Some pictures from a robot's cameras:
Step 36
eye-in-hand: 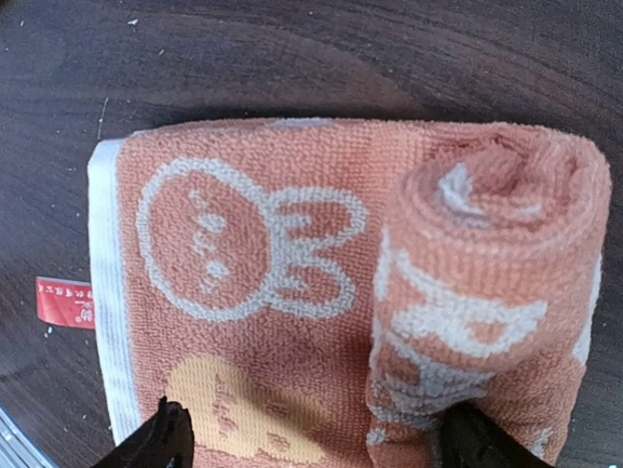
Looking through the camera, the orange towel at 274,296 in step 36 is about 10.0 cm away.
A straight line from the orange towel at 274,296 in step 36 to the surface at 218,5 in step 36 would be 10.5 cm long.
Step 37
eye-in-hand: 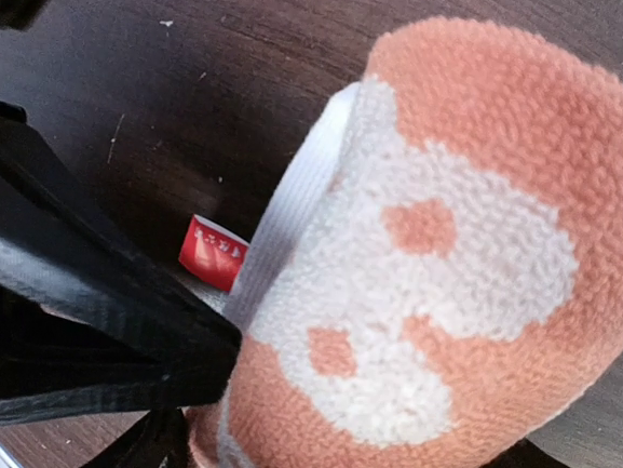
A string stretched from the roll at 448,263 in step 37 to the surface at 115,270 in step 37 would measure 5.8 cm.
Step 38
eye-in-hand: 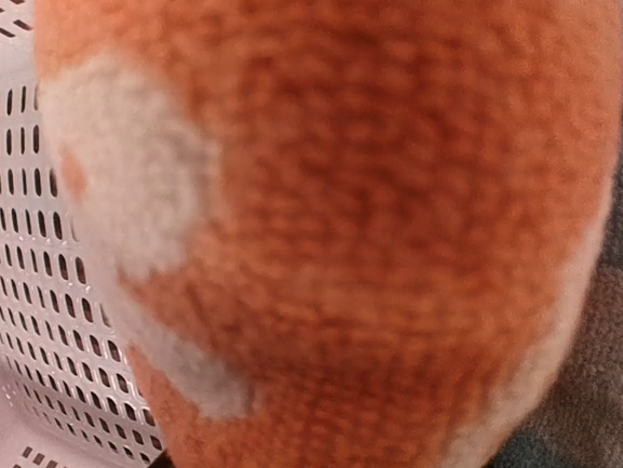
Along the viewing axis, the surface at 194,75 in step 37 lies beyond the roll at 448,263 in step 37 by 5.3 cm.
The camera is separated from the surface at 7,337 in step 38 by 14.5 cm.
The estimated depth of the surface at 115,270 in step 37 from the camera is 6.2 cm.
